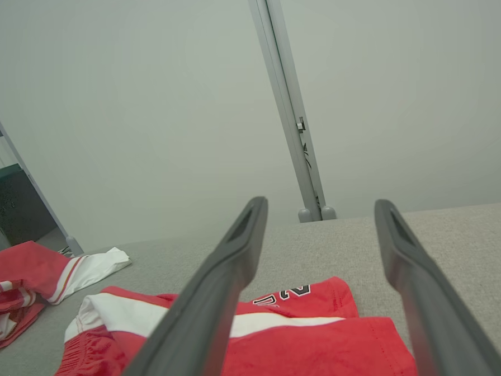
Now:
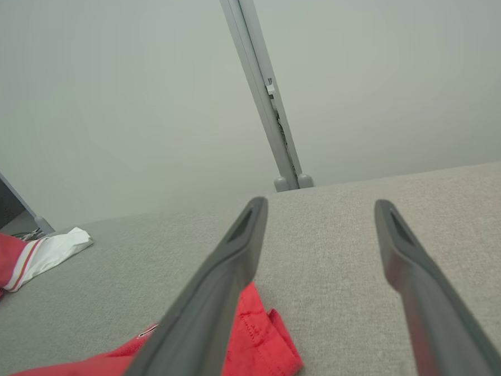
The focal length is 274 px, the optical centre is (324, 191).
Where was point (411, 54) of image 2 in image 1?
[434, 98]
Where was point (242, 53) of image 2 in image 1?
[277, 94]
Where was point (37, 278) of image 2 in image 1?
[78, 293]
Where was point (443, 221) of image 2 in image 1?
[473, 255]
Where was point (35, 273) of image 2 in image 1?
[76, 288]
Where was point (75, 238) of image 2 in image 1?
[115, 257]
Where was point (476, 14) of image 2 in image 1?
[495, 64]
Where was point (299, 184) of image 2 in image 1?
[322, 216]
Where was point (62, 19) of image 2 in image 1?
[119, 60]
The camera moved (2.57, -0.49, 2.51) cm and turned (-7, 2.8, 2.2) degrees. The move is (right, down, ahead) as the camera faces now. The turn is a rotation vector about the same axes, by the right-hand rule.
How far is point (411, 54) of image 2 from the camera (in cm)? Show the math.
Match in image 1: (434, 98)
Lens distortion: small
Corrected for the turn = (434, 98) rotated by (7, -2.8, -2.2) degrees = (420, 57)
Shift in x = 420 − 411 = 9 px, too small to triangulate
Estimated depth ≈ 56.5 cm
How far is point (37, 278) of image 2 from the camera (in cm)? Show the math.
Match in image 1: (78, 293)
Lens distortion: too large to triangulate
Estimated depth ≈ 38.3 cm
